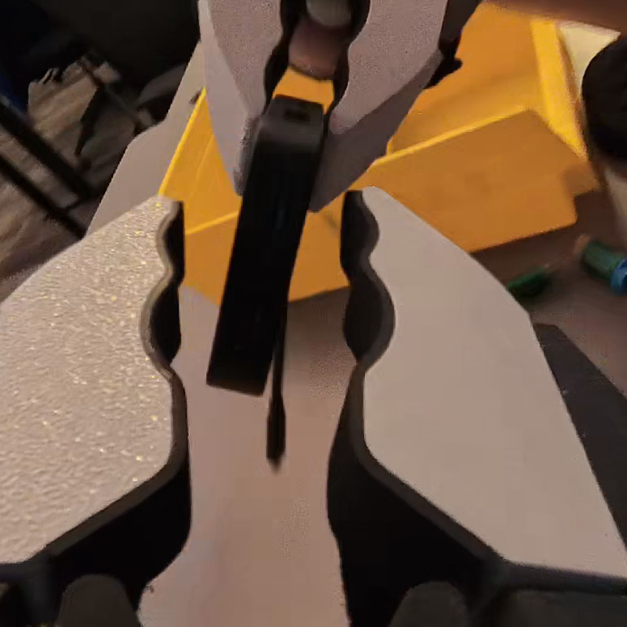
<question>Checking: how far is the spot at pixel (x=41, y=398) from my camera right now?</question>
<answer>It's roughly 7.9 cm from the lens.</answer>
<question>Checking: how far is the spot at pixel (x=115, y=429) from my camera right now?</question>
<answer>It's roughly 7.7 cm from the lens.</answer>
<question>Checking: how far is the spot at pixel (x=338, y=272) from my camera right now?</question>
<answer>It's roughly 46.1 cm from the lens.</answer>
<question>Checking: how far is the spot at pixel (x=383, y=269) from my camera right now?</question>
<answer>It's roughly 10.5 cm from the lens.</answer>
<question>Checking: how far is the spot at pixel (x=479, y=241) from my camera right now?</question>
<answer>It's roughly 41.8 cm from the lens.</answer>
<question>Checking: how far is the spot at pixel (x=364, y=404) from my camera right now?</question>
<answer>It's roughly 8.2 cm from the lens.</answer>
